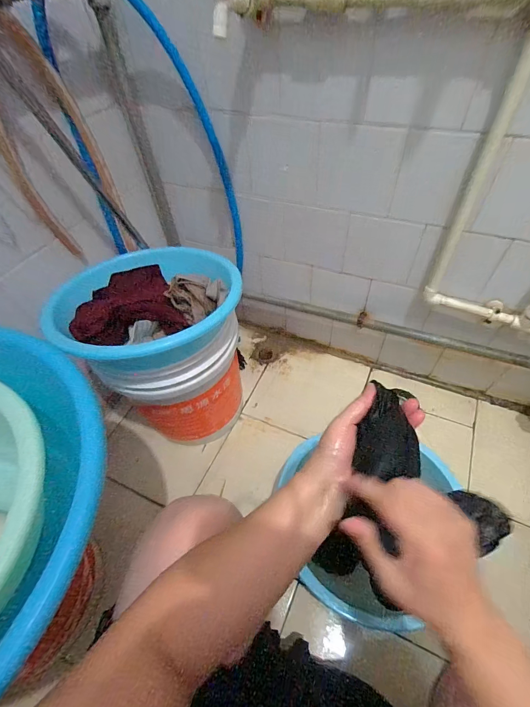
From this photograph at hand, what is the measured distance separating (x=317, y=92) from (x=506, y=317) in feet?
1.825

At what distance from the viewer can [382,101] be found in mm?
505

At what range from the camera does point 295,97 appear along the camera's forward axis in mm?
559

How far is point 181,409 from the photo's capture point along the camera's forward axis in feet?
2.215

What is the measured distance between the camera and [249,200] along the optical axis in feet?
2.419

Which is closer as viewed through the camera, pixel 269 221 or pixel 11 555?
pixel 11 555

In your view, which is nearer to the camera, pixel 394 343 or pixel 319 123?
pixel 319 123

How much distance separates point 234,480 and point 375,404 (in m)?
0.570

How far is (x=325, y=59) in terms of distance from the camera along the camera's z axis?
49.5cm

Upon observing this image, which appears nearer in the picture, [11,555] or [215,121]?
[11,555]

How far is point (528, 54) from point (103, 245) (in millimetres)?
805

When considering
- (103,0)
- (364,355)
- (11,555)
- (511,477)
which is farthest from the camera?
(364,355)

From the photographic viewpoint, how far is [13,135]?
534 mm

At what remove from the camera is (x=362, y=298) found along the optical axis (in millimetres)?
804

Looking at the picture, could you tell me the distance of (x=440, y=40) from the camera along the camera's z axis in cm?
42.5

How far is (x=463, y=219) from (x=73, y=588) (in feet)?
3.168

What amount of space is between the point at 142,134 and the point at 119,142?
6.5 centimetres

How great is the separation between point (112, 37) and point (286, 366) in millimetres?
794

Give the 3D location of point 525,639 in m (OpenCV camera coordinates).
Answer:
(0.490, 0.540, 0.549)

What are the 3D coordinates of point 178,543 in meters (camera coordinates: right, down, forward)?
(-0.090, 0.202, 0.326)

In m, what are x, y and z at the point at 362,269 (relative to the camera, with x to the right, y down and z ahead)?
(0.231, -0.195, 0.744)

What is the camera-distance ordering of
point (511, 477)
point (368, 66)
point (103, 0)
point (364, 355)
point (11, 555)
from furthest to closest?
point (364, 355) > point (511, 477) > point (103, 0) > point (368, 66) > point (11, 555)

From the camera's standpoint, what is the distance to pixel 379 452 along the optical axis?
316mm
